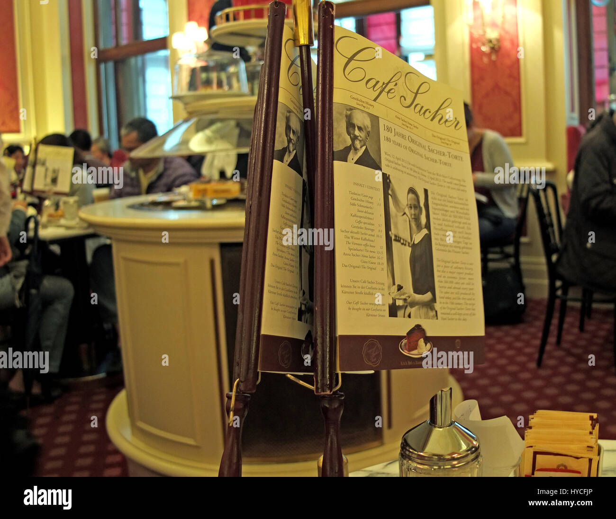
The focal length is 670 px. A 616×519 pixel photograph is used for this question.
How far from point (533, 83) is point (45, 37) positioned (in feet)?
19.9

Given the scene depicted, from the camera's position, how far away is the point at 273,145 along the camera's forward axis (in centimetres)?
63

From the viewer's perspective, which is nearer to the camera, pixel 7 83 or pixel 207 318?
pixel 207 318

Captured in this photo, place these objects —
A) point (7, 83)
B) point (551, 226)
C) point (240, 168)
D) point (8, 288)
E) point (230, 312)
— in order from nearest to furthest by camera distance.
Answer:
point (230, 312) < point (8, 288) < point (551, 226) < point (240, 168) < point (7, 83)

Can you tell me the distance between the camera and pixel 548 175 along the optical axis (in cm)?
505

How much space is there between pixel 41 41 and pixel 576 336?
713 centimetres

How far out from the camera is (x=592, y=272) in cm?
307

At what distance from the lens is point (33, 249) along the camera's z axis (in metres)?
3.03

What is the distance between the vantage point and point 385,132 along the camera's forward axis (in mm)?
664

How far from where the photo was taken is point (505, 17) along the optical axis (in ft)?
16.5

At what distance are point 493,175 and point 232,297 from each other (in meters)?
2.73

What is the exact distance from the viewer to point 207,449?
2162 millimetres

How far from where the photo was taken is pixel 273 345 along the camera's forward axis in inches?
25.0

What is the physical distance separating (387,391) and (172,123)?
5.80m

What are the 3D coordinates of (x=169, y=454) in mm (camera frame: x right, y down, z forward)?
(-468, 661, 2248)

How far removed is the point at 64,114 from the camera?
28.8ft

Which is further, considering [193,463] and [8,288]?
[8,288]

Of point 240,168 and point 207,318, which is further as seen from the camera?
point 240,168

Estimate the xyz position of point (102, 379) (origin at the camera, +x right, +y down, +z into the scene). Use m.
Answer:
(-1.10, 0.64, 3.57)

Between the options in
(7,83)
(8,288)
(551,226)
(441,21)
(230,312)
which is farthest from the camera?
(7,83)

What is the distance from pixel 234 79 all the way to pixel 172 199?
0.56m

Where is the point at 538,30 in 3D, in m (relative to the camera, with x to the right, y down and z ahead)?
(1.70, -1.70, 4.91)

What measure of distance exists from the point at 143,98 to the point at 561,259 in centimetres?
729
